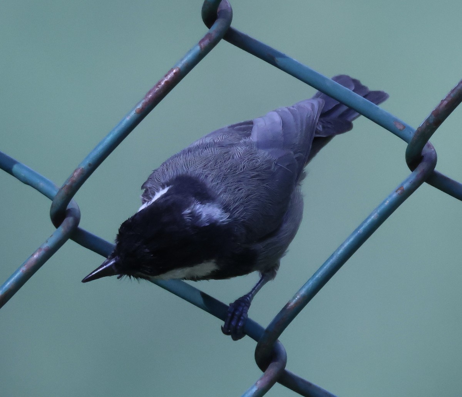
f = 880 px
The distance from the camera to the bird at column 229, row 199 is 19 cm.
